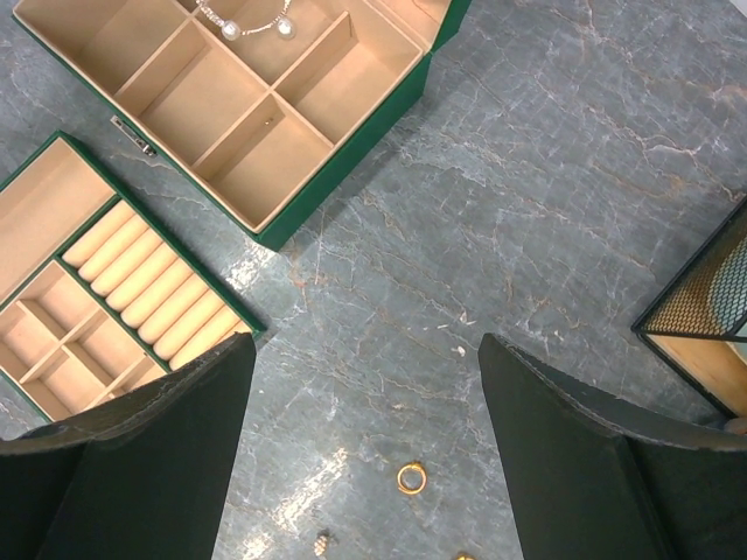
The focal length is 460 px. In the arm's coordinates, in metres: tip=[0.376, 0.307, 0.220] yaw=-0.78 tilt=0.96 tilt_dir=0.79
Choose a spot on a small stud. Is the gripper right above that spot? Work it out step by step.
Small stud: pixel (321, 539)
Going straight down, the gripper lands at: (367, 332)
Error right in the picture ~ -0.036 m
Error up in the picture ~ -0.155 m
Picture right, in the arm's axes = (cos(yaw), sin(yaw)) = (cos(-0.78), sin(-0.78)) = (0.711, -0.703)
Picture up, in the arm's axes = (-sin(yaw), cos(yaw)) = (0.703, 0.711)
Move = error right * picture right + error up * picture up = -0.036 * (0.711, -0.703) + (-0.155) * (0.703, 0.711) = (-0.135, -0.085) m
Target = tip + move = (0.376, 0.307) + (-0.135, -0.085) = (0.241, 0.222) m
Distance to move = sqrt((-0.135)**2 + (-0.085)**2) = 0.160 m
Lined up (within 0.02 m)? 0.160 >= 0.02, so no
